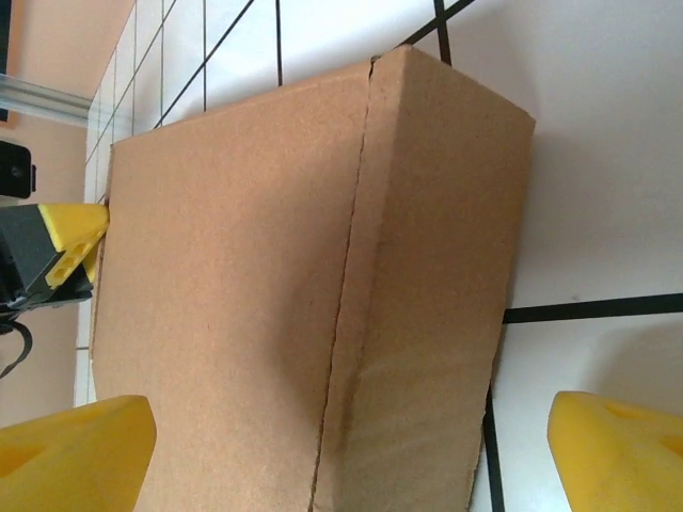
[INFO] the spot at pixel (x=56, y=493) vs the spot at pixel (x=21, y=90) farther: The spot at pixel (x=21, y=90).
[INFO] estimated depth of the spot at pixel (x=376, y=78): 3.3 inches.
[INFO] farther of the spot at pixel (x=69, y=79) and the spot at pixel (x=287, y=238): The spot at pixel (x=69, y=79).
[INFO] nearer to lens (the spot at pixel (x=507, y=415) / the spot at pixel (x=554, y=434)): The spot at pixel (x=554, y=434).
